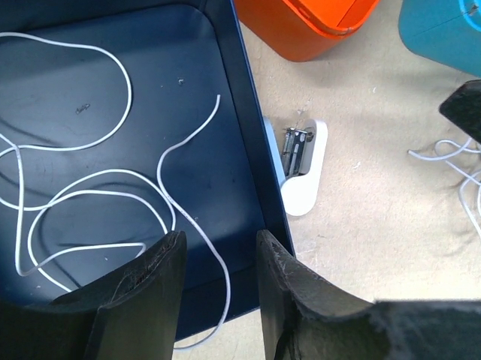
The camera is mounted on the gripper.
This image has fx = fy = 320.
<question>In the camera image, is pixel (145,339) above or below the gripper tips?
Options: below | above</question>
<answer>below</answer>
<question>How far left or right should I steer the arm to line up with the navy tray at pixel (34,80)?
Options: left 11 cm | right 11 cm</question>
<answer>left 11 cm</answer>
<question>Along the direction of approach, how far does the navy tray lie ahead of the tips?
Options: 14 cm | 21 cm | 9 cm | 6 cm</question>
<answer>9 cm</answer>
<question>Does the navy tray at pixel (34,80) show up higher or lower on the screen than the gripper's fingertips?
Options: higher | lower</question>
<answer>higher</answer>
